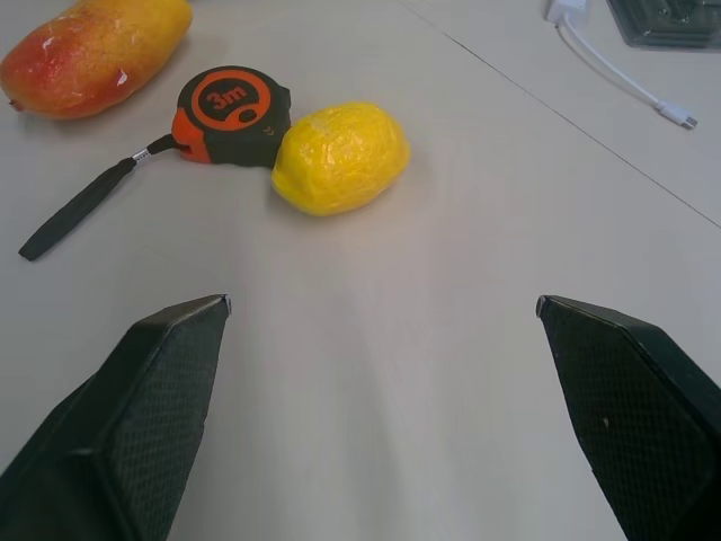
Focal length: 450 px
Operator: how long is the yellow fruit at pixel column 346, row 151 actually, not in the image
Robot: 2.9 inches
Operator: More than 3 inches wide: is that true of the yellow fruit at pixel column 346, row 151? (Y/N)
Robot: N
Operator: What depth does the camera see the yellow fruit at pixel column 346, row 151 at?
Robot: 8.7 inches
